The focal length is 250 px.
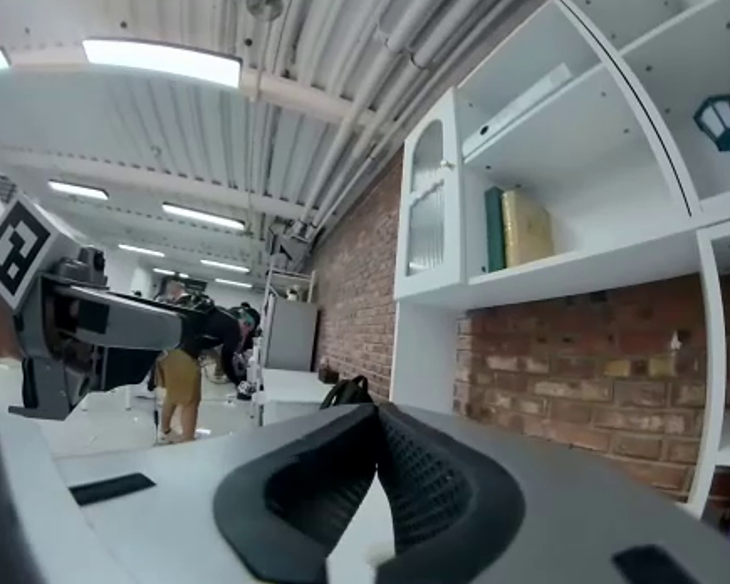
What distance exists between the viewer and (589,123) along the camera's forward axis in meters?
0.365

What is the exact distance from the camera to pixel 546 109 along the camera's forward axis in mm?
376

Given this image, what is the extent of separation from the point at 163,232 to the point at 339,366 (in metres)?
4.515

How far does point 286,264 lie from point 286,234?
25.10 inches

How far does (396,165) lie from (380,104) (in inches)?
18.72

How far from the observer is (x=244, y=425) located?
287.6 cm

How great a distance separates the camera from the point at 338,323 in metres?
2.474

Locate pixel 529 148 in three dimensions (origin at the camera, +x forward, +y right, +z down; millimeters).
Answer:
(490, 396, -342)

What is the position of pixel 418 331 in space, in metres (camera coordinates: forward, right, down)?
(0.816, 0.175, 0.130)

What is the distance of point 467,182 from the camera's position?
595mm

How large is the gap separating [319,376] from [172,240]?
4.354 metres

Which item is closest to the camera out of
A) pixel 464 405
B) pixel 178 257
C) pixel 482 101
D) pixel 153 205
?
pixel 482 101

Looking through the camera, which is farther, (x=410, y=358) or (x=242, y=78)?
(x=242, y=78)

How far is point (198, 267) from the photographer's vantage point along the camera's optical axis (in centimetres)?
460.0

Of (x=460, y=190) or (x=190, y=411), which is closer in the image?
(x=460, y=190)

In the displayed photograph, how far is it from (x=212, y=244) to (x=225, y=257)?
1.197ft

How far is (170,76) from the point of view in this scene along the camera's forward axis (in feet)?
3.758

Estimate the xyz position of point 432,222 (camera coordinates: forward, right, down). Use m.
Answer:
(0.699, 0.193, -0.200)

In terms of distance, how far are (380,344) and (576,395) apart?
1178mm

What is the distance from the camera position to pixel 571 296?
0.577 meters

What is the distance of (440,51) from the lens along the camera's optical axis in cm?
98.3

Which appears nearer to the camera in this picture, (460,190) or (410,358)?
(460,190)

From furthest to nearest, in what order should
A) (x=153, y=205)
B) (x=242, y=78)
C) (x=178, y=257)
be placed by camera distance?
1. (x=178, y=257)
2. (x=153, y=205)
3. (x=242, y=78)
